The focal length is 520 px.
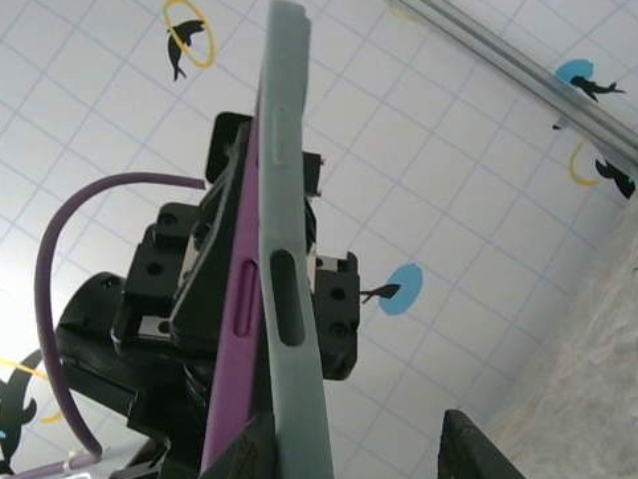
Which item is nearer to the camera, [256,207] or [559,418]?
[256,207]

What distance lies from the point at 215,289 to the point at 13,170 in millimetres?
705

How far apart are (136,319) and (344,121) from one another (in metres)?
0.60

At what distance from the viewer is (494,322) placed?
0.76 metres

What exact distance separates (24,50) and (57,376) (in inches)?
25.76

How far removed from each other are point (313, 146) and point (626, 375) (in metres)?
0.50

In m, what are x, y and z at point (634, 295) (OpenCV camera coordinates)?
(0.350, 0.062, 0.550)

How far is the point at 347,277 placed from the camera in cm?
24.7

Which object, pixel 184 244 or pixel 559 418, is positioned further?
pixel 559 418

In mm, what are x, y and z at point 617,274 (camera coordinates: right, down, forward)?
(365, 43, 609)

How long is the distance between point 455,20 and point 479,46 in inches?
2.06

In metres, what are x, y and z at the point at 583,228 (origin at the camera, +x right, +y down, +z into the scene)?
(0.404, -0.017, 0.768)

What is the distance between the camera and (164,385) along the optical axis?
0.29 meters

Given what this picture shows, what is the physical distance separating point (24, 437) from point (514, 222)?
0.77m

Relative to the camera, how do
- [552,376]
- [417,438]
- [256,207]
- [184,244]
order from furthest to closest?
1. [417,438]
2. [552,376]
3. [184,244]
4. [256,207]

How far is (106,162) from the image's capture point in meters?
0.76

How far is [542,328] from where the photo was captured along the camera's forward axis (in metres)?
0.76

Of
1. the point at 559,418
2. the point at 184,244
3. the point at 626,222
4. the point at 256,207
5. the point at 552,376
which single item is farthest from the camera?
the point at 626,222

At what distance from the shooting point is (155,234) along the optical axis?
22.9cm

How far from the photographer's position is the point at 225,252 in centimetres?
18.1

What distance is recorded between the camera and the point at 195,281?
0.19 metres

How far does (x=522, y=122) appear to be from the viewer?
30.63 inches

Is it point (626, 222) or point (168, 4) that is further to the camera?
point (168, 4)
